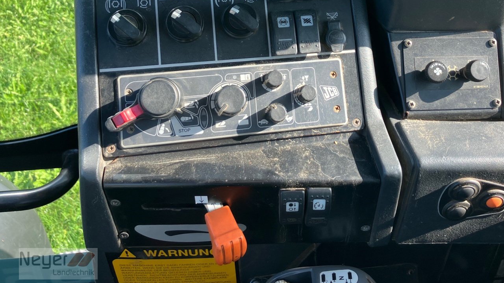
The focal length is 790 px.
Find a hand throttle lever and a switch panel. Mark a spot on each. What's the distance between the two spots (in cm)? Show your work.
Hand throttle lever: at (149, 104), depth ~ 78.7 cm
Switch panel: at (217, 9), depth ~ 84.5 cm
Difference in the image plane ~ 11.6 cm
Depth difference = 84.5 - 78.7 = 5.8 cm
Straight-line distance = sqrt(difference in the image plane**2 + depth difference**2) = sqrt(11.6**2 + 5.8**2) = 13.0 cm
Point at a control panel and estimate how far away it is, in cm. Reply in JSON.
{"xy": [225, 47], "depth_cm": 83.8}
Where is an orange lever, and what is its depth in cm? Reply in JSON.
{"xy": [225, 236], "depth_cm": 77.7}
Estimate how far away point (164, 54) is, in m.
0.83
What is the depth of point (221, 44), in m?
0.84
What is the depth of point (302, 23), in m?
0.85
